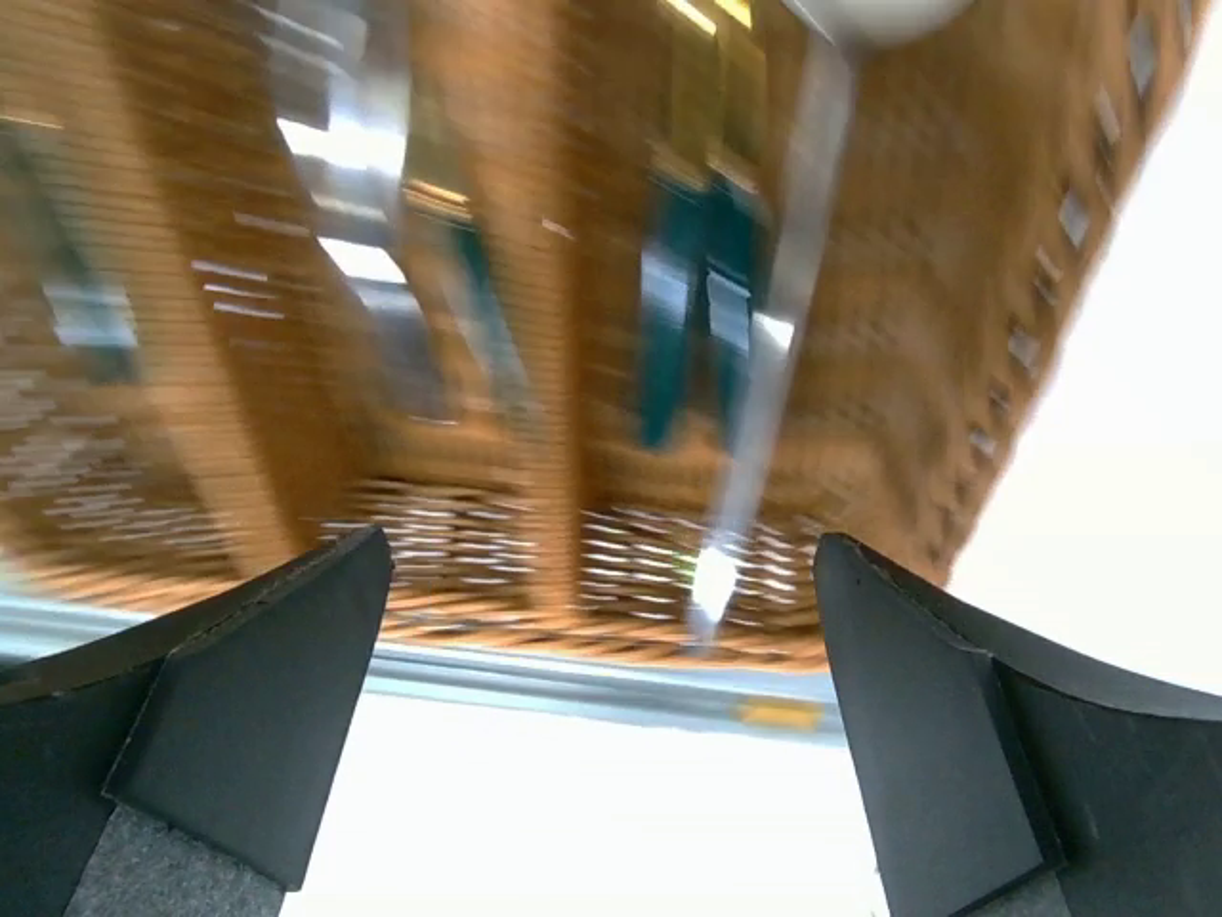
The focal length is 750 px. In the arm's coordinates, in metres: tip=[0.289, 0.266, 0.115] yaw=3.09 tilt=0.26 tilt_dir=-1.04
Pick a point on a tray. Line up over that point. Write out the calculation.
Tray: pixel (478, 535)
Spot straight below the gripper: (655, 329)
Gap right in the image ≈ -0.058 m
Gap up in the image ≈ -0.074 m
Image right, in the arm's axes = (cos(yaw), sin(yaw)) = (cos(3.09), sin(3.09)) = (-0.999, 0.052)
Image up, in the arm's axes = (-sin(yaw), cos(yaw)) = (-0.052, -0.999)
Move = gap right × image right + gap up × image up = -0.058 × (-0.999, 0.052) + (-0.074) × (-0.052, -0.999) = (0.062, 0.071) m
Goal = tip + move = (0.289, 0.266) + (0.062, 0.071) = (0.351, 0.337) m
Length of the move = √(0.062² + 0.071²) = 0.094 m
Lined up already (within 0.02 m)? 0.094 ≥ 0.02, so no
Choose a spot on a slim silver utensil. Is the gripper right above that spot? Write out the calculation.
Slim silver utensil: pixel (774, 402)
Spot straight below the gripper: (655, 329)
Gap right in the image ≈ 0.037 m
Gap up in the image ≈ -0.022 m
Image right, in the arm's axes = (cos(yaw), sin(yaw)) = (cos(3.09), sin(3.09)) = (-0.999, 0.052)
Image up, in the arm's axes = (-sin(yaw), cos(yaw)) = (-0.052, -0.999)
Move = gap right × image right + gap up × image up = 0.037 × (-0.999, 0.052) + (-0.022) × (-0.052, -0.999) = (-0.036, 0.024) m
Goal = tip + move = (0.289, 0.266) + (-0.036, 0.024) = (0.253, 0.290) m
Length of the move = √((-0.036)² + 0.024²) = 0.043 m
Lined up (within 0.02 m)? 0.043 ≥ 0.02, so no
